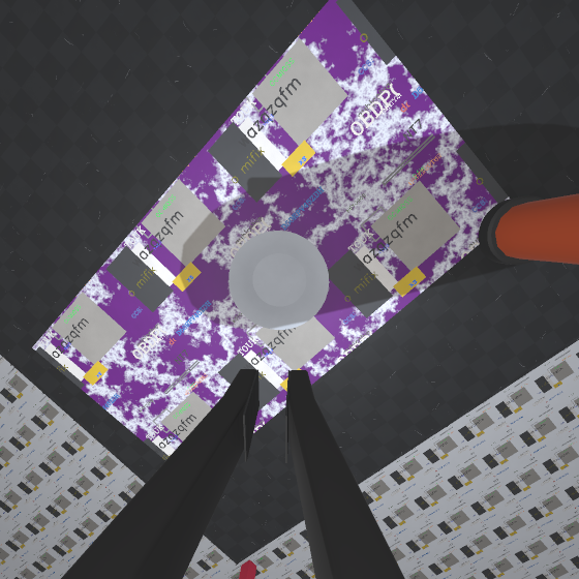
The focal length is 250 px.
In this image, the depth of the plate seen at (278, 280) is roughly 36.9 cm.
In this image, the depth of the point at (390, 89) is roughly 31.9 cm.
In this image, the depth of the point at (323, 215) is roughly 35.2 cm.
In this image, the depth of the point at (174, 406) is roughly 42.3 cm.
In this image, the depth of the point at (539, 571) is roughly 135.4 cm.
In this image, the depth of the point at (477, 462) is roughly 124.0 cm.
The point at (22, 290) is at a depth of 39.6 cm.
